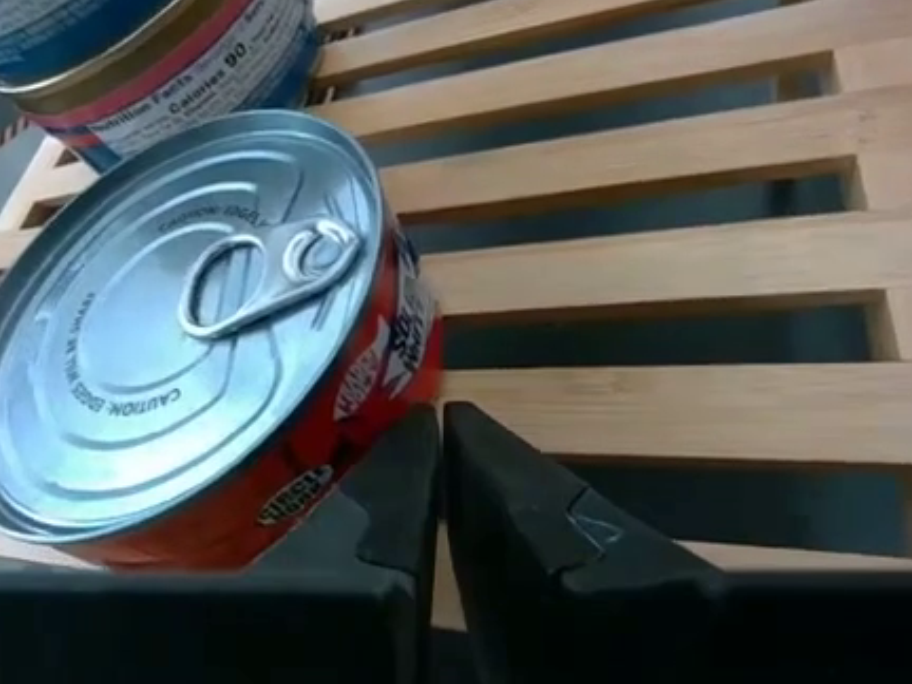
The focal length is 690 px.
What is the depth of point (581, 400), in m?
0.11
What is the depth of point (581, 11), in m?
0.16
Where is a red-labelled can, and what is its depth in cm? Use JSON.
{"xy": [186, 338], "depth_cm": 11.4}
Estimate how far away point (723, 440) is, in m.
0.10
